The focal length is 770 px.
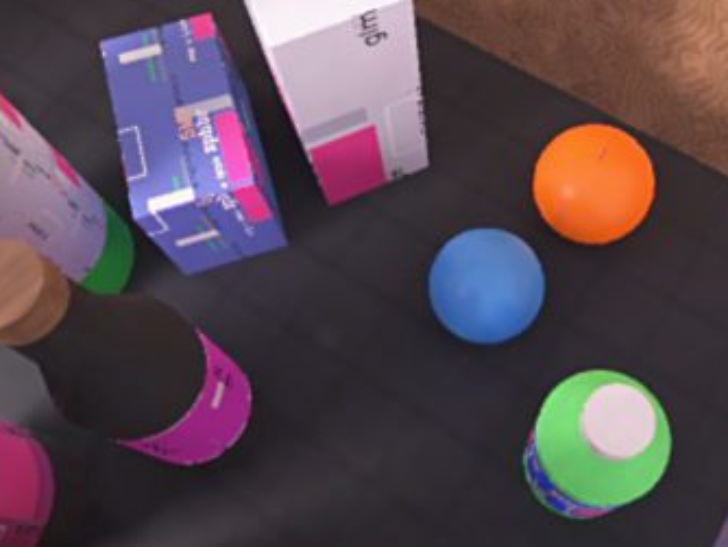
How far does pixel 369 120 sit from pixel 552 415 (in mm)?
196

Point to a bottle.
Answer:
(112, 358)

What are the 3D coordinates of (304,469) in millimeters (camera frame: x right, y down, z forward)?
(-33, 112, 455)

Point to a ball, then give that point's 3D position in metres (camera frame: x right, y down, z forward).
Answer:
(487, 286), at (0.067, 0.007, 0.412)

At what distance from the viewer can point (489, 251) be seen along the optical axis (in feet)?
1.370

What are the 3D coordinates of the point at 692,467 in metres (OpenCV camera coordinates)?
(0.187, 0.111, 0.425)

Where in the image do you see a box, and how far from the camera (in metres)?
(332, 27), 0.362 metres

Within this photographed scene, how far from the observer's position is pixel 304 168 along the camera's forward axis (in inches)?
20.71

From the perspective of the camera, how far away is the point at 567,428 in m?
0.336

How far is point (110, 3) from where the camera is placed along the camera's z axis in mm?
596

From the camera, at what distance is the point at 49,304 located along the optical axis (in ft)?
0.857

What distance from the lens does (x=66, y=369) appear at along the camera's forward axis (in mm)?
296

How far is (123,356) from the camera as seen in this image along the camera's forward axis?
0.309 meters

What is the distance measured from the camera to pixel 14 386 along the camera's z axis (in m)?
0.496
